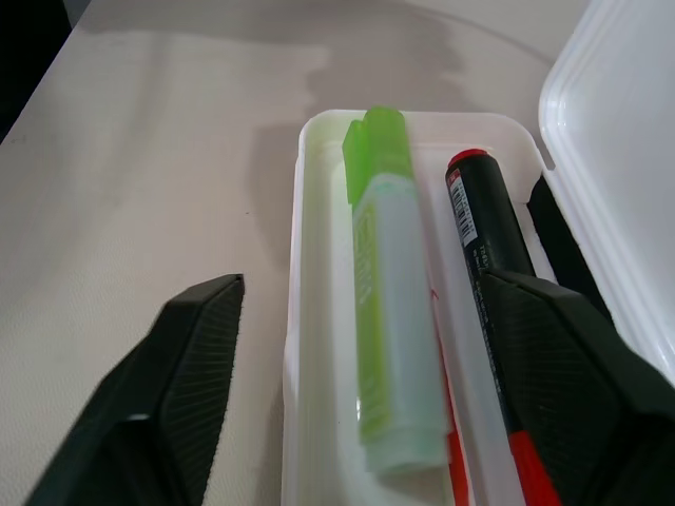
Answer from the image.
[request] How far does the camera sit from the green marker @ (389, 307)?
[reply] ~123 mm
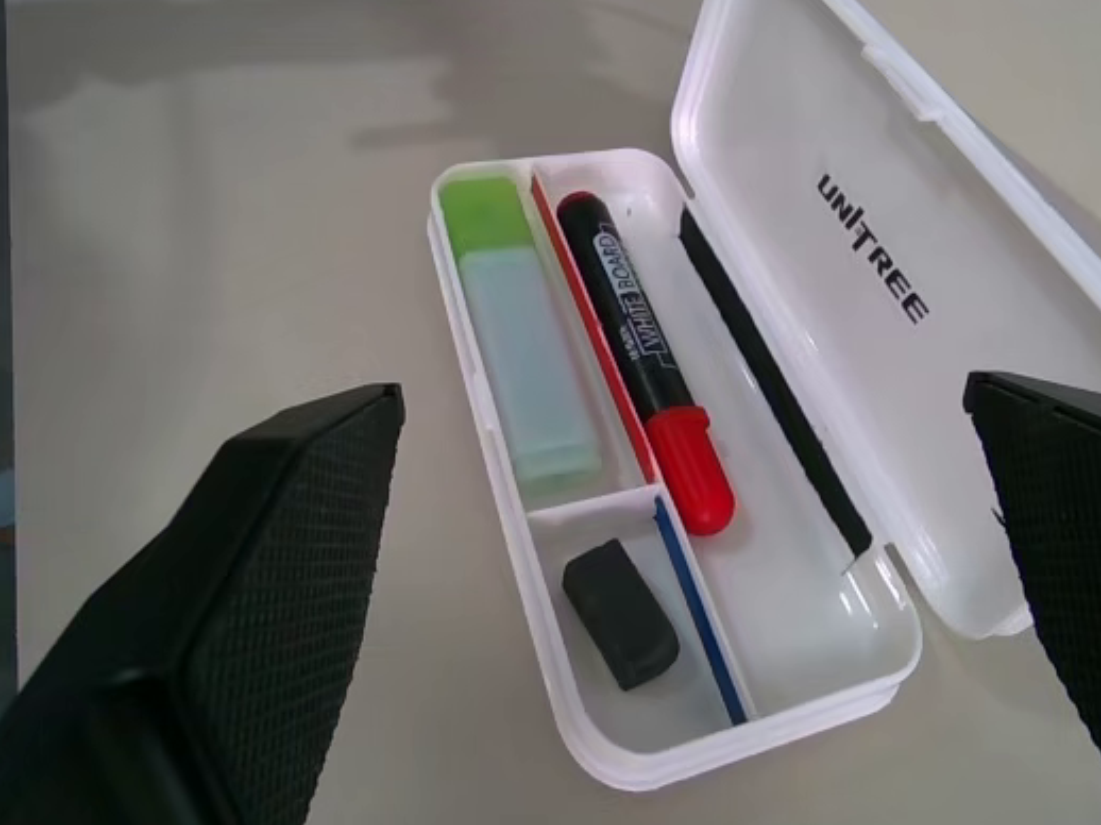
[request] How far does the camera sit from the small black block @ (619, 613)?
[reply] ~208 mm
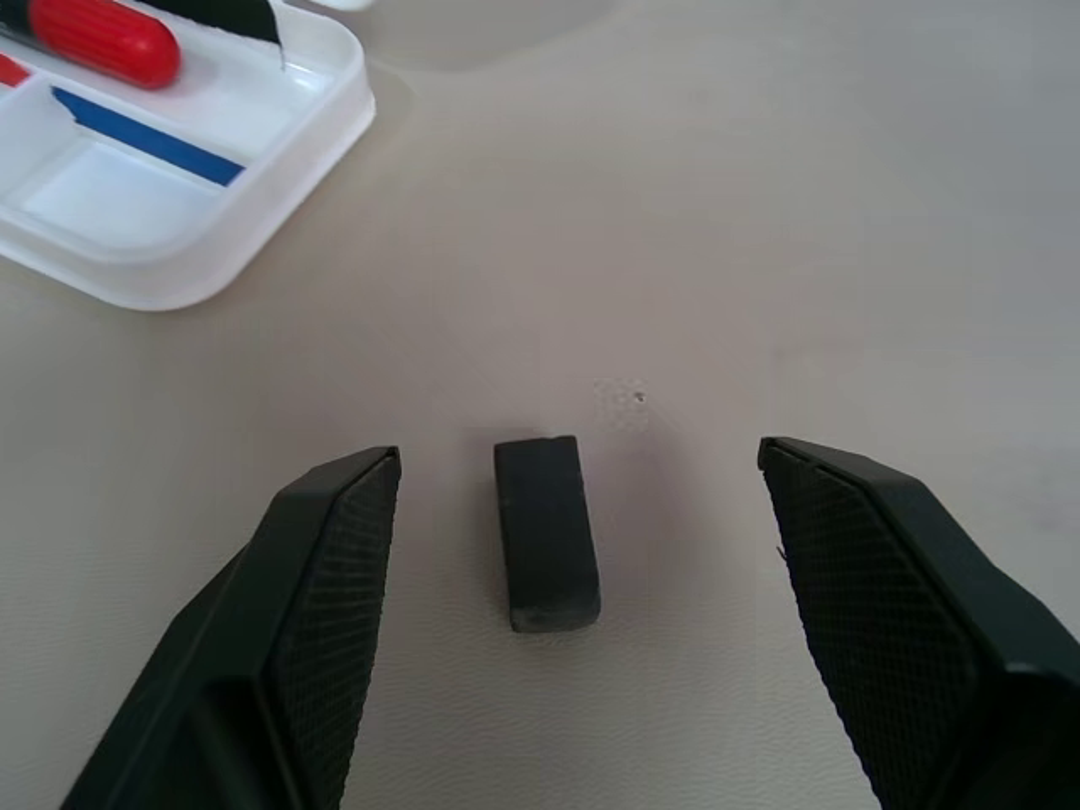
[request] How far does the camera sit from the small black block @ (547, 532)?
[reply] ~117 mm
